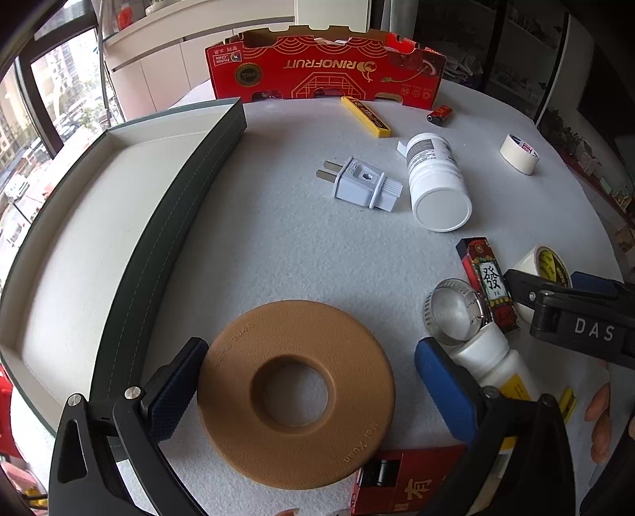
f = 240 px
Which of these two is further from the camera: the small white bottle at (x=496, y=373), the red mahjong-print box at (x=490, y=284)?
red mahjong-print box
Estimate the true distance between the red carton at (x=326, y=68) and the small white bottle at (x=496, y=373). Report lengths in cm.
32
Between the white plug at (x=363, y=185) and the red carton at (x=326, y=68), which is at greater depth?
red carton
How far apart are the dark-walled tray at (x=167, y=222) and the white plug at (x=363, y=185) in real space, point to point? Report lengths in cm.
12
